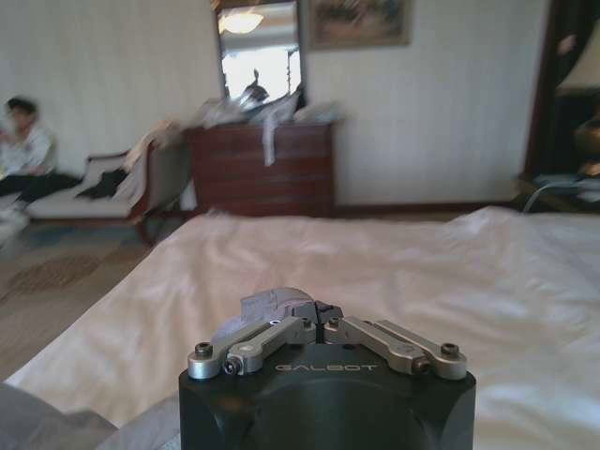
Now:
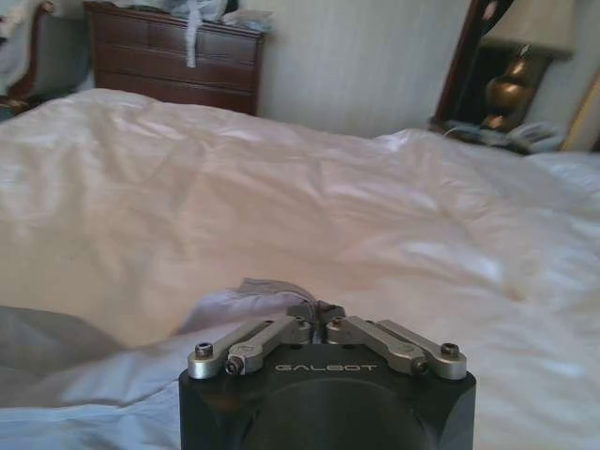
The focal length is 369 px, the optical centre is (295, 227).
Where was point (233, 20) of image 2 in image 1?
[302, 116]
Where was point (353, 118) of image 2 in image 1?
[433, 178]
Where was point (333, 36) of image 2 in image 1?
[399, 107]
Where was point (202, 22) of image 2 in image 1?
[276, 126]
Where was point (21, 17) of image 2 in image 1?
[138, 154]
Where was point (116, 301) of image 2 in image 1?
out of view
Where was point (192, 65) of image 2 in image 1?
[271, 162]
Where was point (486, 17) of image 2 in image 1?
[562, 51]
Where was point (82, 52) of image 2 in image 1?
[183, 168]
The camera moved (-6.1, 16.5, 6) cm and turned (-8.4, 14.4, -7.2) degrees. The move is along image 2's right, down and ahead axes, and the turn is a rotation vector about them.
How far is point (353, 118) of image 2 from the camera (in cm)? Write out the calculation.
In image 1: (433, 178)
Lens distortion: small
Without the rotation = (433, 178) rotated by (8.4, -14.4, 7.2) degrees = (345, 138)
Disparity in y = 138 - 118 = 20 px
Pixels from centre = 138 - 227 = -89 px
Depth = (focal length · move down - pixels from centre · move ahead) / disparity = (369 · 16.5 - (-89) · 6) / 20 = (6088.5 - (-534)) / 20 = 6622.5 / 20 = 331.1 cm
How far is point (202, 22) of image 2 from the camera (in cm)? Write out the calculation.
In image 1: (276, 126)
Lens distortion: small
Without the rotation = (276, 126) rotated by (8.4, -14.4, 7.2) degrees = (194, 51)
Disparity in y = 51 - 22 = 29 px
Pixels from centre = 51 - 227 = -176 px
Depth = (focal length · move down - pixels from centre · move ahead) / disparity = (369 · 16.5 - (-176) · 6) / 29 = (6088.5 - (-1056)) / 29 = 7144.5 / 29 = 246.4 cm
